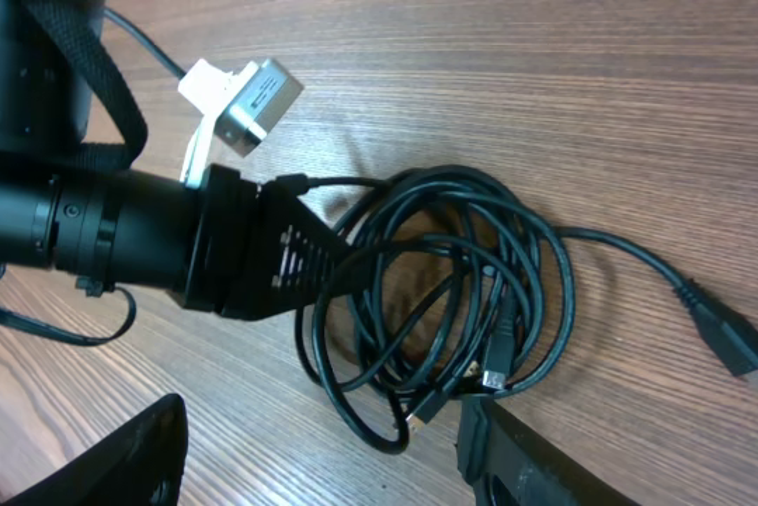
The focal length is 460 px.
1. Does reaching the plug seen at (732, 336) mean moving the hand left or right?
From what I can see, right.
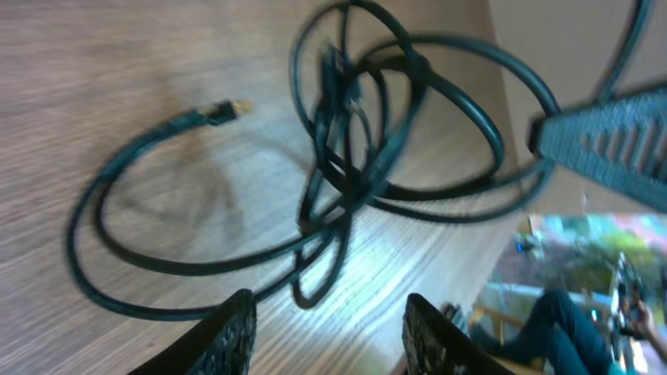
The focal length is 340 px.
2. Does reaching the small plug seen at (223, 113) mean moving the hand left or right?
From what I can see, left.
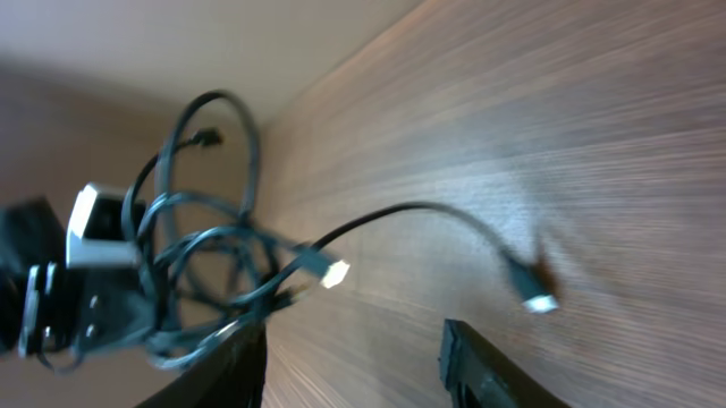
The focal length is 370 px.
3. Does reaching the small plug seen at (538, 299) mean moving the hand left or right?
From what I can see, right.
